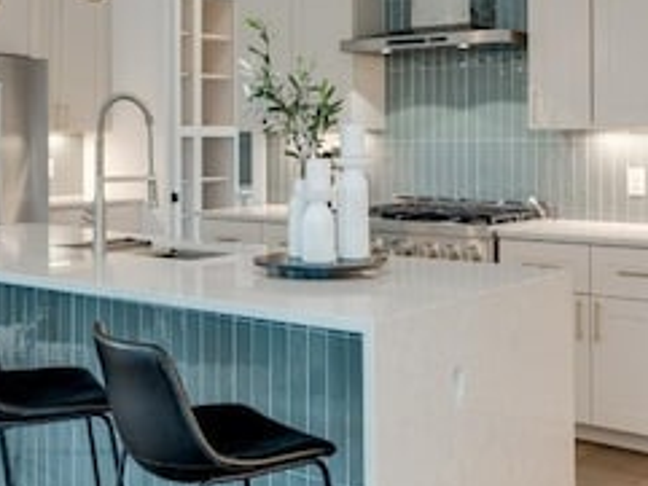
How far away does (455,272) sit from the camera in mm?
2869

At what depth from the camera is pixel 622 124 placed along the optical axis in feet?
14.4

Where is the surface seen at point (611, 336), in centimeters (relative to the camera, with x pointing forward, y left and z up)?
(420, -113, -36)

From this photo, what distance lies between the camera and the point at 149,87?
21.6ft

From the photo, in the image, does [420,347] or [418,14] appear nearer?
[420,347]

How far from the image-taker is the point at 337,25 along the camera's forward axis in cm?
516

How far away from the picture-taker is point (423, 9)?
4.96 meters

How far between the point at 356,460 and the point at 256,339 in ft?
1.35

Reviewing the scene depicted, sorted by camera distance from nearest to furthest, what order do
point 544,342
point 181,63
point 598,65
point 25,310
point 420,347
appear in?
point 420,347
point 544,342
point 25,310
point 598,65
point 181,63

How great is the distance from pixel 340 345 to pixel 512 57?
8.70ft

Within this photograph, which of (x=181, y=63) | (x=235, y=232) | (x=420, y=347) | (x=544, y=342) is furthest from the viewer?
(x=181, y=63)

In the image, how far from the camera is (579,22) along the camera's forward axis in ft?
14.6

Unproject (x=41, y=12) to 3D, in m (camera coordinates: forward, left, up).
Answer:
(6.14, 1.75, 1.43)

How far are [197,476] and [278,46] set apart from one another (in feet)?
11.7

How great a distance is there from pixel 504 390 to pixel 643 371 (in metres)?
1.66

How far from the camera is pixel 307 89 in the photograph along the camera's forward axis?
526cm

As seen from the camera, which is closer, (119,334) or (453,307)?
(453,307)

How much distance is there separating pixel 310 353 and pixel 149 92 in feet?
13.8

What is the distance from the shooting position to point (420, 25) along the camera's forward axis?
497 cm

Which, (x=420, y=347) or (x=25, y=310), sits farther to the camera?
(x=25, y=310)

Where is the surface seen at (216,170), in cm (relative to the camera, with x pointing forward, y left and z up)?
(700, 74, 51)

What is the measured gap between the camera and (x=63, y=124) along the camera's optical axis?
6.32 meters

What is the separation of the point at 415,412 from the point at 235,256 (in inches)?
42.5
